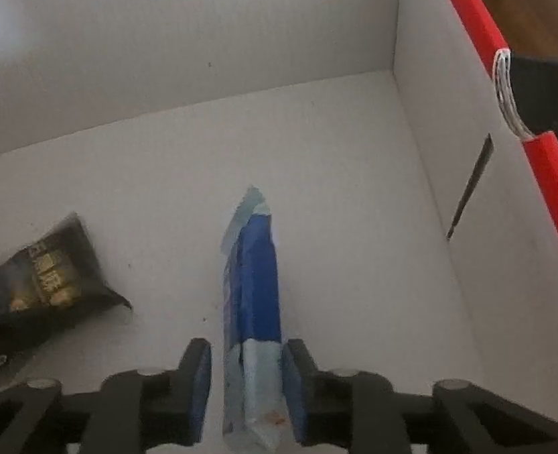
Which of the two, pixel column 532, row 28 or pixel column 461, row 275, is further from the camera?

pixel column 532, row 28

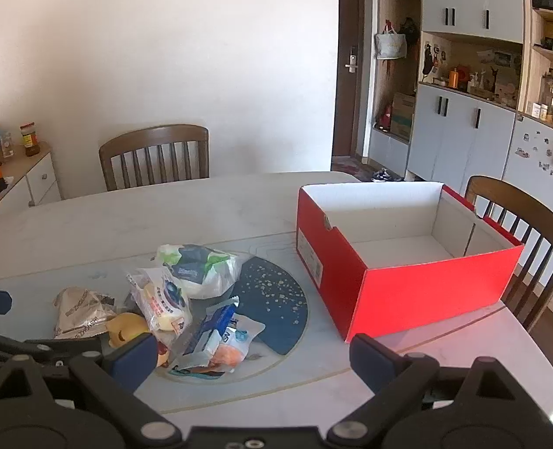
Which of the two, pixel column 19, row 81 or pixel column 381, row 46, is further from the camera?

pixel column 381, row 46

